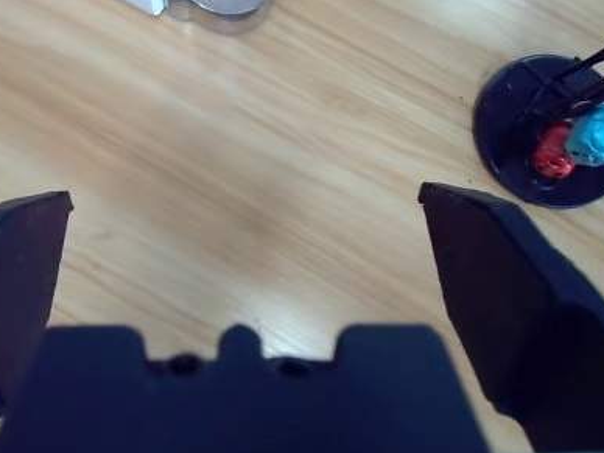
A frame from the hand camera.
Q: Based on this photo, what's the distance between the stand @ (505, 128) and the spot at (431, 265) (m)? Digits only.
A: 0.108
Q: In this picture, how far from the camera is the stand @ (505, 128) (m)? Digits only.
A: 0.339
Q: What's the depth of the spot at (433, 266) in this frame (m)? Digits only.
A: 0.326
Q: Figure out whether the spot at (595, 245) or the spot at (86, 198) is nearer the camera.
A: spot at (86, 198)
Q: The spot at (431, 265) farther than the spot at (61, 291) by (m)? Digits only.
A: 0.044
